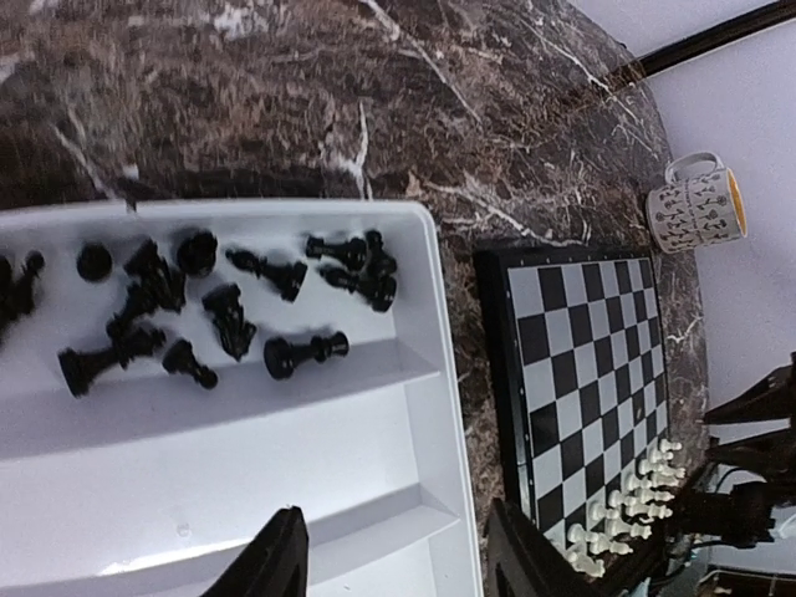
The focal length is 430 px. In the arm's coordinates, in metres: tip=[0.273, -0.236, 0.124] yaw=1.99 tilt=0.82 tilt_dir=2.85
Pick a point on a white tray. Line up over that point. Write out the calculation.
White tray: at (139, 484)
Where the gripper would land: (261, 454)
Error right in the image ≈ -0.057 m
Error up in the image ≈ -0.013 m
Image right, in the arm's axes = (cos(yaw), sin(yaw)) = (cos(1.99), sin(1.99)) = (-0.407, 0.913)
Image up, in the arm's axes = (-sin(yaw), cos(yaw)) = (-0.913, -0.407)
Move = error right * image right + error up * image up = -0.057 * (-0.407, 0.913) + (-0.013) * (-0.913, -0.407) = (0.035, -0.047) m
Target = tip + move = (0.273, -0.236) + (0.035, -0.047) = (0.308, -0.283) m
Distance to move = sqrt(0.035^2 + (-0.047)^2) = 0.059 m
Already lined up (within 0.02 m)? 0.059 >= 0.02, so no
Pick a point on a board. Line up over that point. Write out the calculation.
Board: at (570, 314)
Where the gripper would land: (261, 454)
Error right in the image ≈ 0.225 m
Error up in the image ≈ 0.076 m
Image right, in the arm's axes = (cos(yaw), sin(yaw)) = (cos(1.99), sin(1.99)) = (-0.407, 0.913)
Image up, in the arm's axes = (-sin(yaw), cos(yaw)) = (-0.913, -0.407)
Move = error right * image right + error up * image up = 0.225 * (-0.407, 0.913) + 0.076 * (-0.913, -0.407) = (-0.161, 0.174) m
Target = tip + move = (0.273, -0.236) + (-0.161, 0.174) = (0.112, -0.062) m
Distance to move = sqrt((-0.161)^2 + 0.174^2) = 0.237 m
Already lined up (within 0.02 m)? 0.237 >= 0.02, so no
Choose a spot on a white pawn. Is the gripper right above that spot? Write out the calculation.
White pawn: at (598, 510)
Where the gripper would land: (261, 454)
Error right in the image ≈ 0.263 m
Error up in the image ≈ -0.088 m
Image right, in the arm's axes = (cos(yaw), sin(yaw)) = (cos(1.99), sin(1.99)) = (-0.407, 0.913)
Image up, in the arm's axes = (-sin(yaw), cos(yaw)) = (-0.913, -0.407)
Move = error right * image right + error up * image up = 0.263 * (-0.407, 0.913) + (-0.088) * (-0.913, -0.407) = (-0.027, 0.276) m
Target = tip + move = (0.273, -0.236) + (-0.027, 0.276) = (0.246, 0.040) m
Distance to move = sqrt((-0.027)^2 + 0.276^2) = 0.277 m
Lined up (within 0.02 m)? 0.277 >= 0.02, so no
